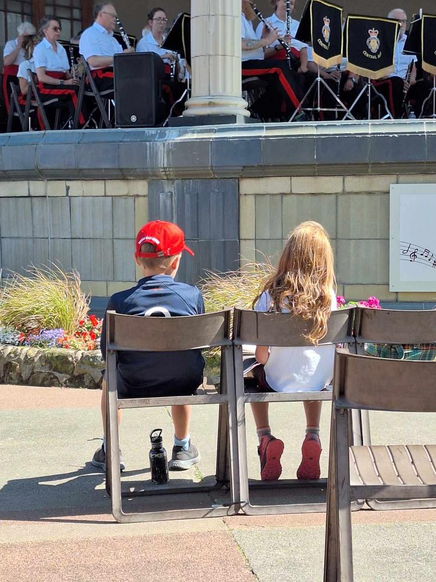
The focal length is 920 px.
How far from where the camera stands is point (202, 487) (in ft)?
13.2

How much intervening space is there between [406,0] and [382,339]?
1381 cm

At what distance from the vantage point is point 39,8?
1358 centimetres

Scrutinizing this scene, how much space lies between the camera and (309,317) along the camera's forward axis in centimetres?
372

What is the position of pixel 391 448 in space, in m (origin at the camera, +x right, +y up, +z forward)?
(0.55, -0.50, 2.91)

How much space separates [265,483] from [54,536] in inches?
38.1

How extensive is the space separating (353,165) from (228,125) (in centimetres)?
121

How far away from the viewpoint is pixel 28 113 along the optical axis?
10.4 m

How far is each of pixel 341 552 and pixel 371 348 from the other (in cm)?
306

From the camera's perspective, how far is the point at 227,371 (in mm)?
3790

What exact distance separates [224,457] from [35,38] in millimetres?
8747

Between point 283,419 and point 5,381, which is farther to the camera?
point 5,381

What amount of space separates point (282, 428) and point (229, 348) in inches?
59.3

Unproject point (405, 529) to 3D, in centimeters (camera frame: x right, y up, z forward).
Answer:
(70, -88, 345)

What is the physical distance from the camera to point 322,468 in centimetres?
450

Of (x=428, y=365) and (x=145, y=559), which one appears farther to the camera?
(x=145, y=559)

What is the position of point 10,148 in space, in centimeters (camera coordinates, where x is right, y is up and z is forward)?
(-190, 130, 846)

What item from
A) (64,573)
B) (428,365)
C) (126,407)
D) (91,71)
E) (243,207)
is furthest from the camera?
(91,71)

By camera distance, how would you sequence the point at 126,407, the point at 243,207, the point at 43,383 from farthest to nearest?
the point at 243,207, the point at 43,383, the point at 126,407

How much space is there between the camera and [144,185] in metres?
7.97

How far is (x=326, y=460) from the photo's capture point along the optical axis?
4626 mm

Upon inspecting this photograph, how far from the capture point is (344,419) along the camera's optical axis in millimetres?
2580

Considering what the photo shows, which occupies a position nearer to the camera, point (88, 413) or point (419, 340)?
point (419, 340)
